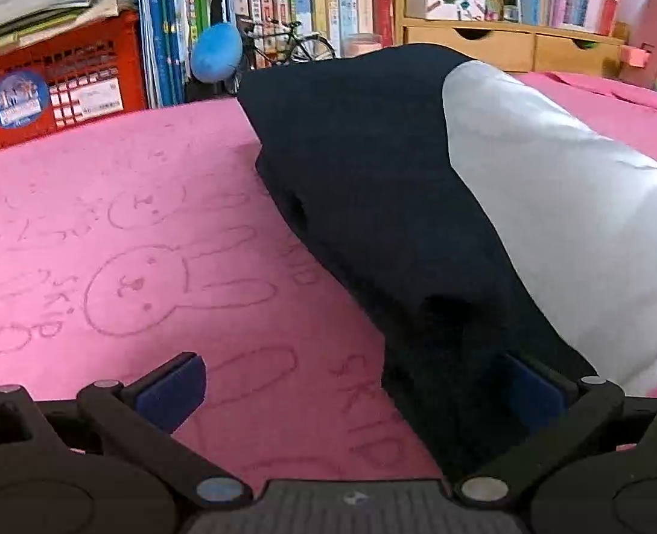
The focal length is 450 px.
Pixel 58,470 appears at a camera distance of 60 millimetres.
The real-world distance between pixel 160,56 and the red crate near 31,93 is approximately 186 millimetres.
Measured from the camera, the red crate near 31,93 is 467 millimetres away.
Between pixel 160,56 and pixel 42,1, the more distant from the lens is pixel 160,56.
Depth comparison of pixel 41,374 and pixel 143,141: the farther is pixel 143,141.
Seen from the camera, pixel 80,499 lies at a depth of 55 millimetres.
